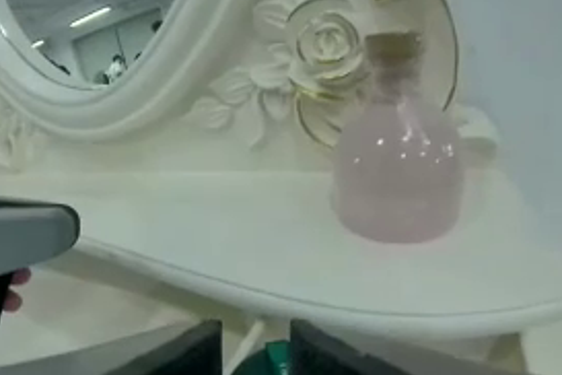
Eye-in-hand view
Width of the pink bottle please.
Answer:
~2.5 inches
